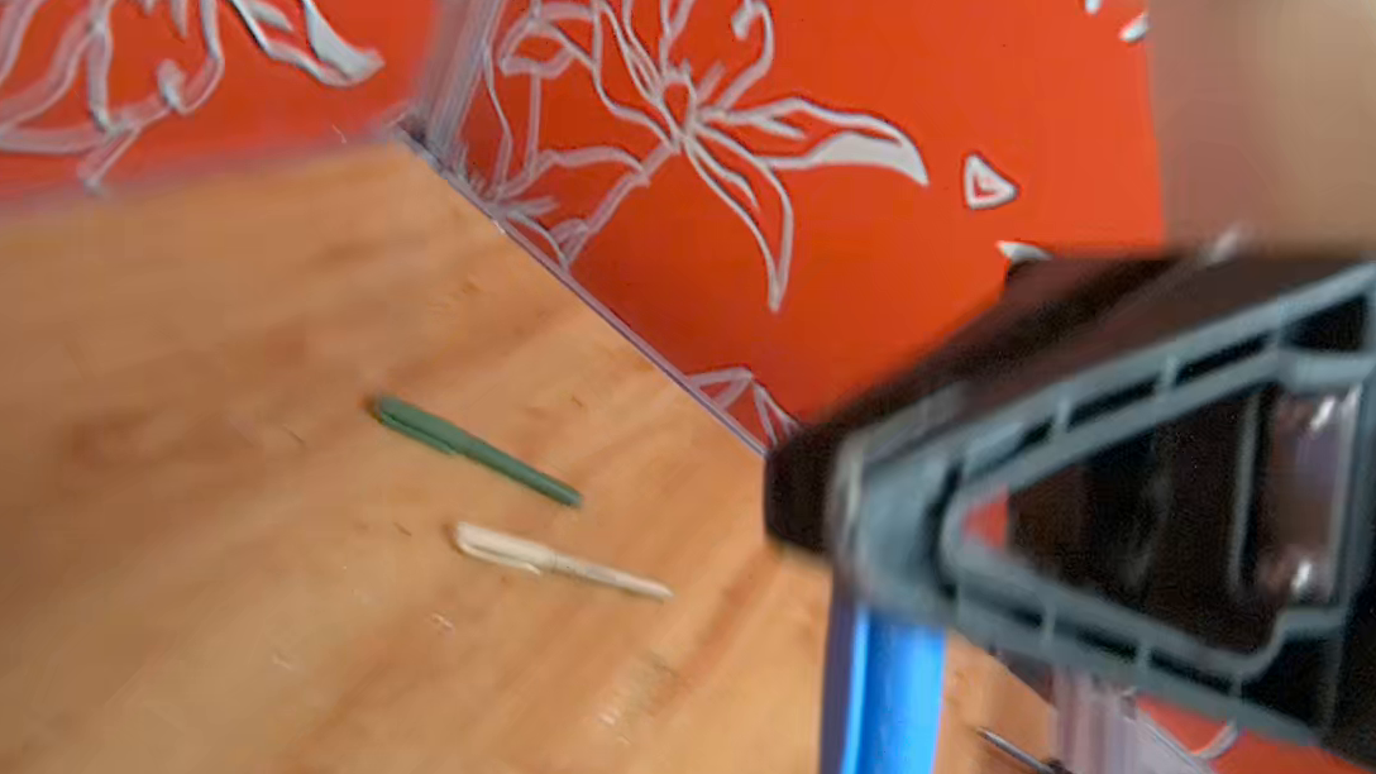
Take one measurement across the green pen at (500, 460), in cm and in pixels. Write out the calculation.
Actual size ≈ 14.1 cm
Opposite edges: (371, 403), (581, 497)
Size in pixels = √((581 - 371)² + (497 - 403)²) = 230 px
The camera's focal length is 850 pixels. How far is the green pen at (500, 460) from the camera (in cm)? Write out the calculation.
Depth = focal length × actual size / size in pixels = 850 × 14.1 / 230 = 52.1 cm
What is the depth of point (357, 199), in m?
0.66
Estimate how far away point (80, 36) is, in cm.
49.4
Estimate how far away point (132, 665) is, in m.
0.36
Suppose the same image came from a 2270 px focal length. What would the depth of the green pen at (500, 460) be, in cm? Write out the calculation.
Depth = focal length × actual size / size in pixels = 2270 × 14.1 / 230 = 139.2 cm
